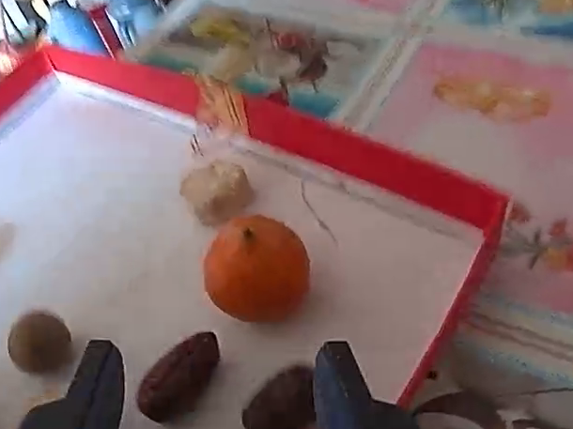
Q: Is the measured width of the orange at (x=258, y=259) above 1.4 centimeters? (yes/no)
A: Yes
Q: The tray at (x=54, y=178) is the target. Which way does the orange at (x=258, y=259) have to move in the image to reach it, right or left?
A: Left
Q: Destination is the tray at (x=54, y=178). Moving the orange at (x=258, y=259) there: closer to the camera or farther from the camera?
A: Farther
